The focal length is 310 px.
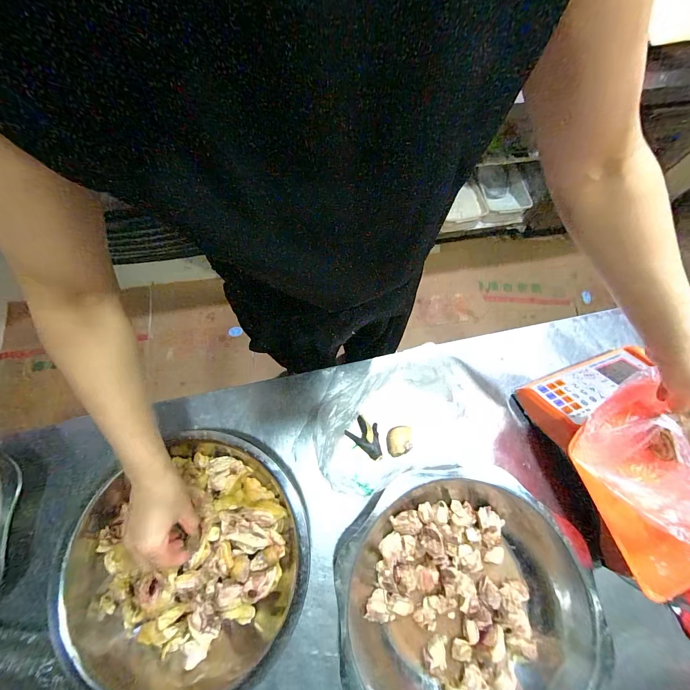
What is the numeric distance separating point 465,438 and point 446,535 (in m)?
0.157

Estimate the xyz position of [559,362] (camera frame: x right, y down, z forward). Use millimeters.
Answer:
(417, 34, 606)

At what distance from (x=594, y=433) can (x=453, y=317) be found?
45.68 inches

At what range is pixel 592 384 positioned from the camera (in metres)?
0.533

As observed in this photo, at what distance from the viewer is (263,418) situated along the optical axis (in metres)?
0.555

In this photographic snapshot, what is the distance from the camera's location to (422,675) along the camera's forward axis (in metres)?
0.452

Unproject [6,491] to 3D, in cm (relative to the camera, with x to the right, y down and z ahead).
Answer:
(-48.6, 21.0, 44.7)

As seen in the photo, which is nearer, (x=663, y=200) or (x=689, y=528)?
(x=663, y=200)

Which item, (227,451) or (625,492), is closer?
(625,492)

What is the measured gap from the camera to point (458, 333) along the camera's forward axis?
1489mm

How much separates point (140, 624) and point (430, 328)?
4.504ft

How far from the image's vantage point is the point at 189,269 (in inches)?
60.89

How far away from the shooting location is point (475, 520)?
19.40 inches

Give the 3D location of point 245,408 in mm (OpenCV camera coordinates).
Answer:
(-179, 114, 558)

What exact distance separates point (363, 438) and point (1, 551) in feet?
1.752

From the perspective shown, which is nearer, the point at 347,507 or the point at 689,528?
the point at 689,528

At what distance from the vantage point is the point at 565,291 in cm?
158.2

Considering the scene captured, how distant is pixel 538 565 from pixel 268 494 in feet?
1.387

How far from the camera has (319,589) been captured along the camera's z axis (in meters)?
0.483

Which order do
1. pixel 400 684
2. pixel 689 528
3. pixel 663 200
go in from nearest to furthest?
pixel 663 200 < pixel 689 528 < pixel 400 684

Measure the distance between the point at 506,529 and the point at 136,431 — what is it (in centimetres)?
55.1

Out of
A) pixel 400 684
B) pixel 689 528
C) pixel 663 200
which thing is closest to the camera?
pixel 663 200

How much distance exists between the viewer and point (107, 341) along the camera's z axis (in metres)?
0.328
